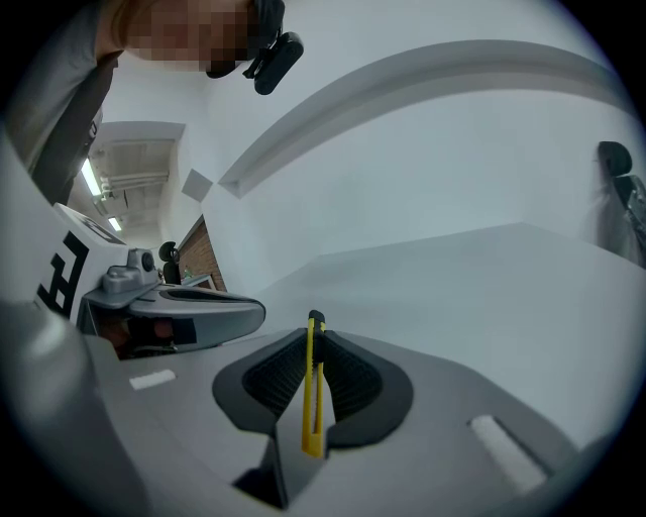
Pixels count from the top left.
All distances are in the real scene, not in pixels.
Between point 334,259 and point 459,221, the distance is 552 mm.
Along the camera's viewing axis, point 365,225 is 681 mm out.
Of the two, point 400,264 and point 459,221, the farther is point 459,221.
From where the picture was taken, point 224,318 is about 93 mm away.
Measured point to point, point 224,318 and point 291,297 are 346 mm apart.
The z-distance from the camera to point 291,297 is 430 mm.
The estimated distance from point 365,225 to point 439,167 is 397 mm.
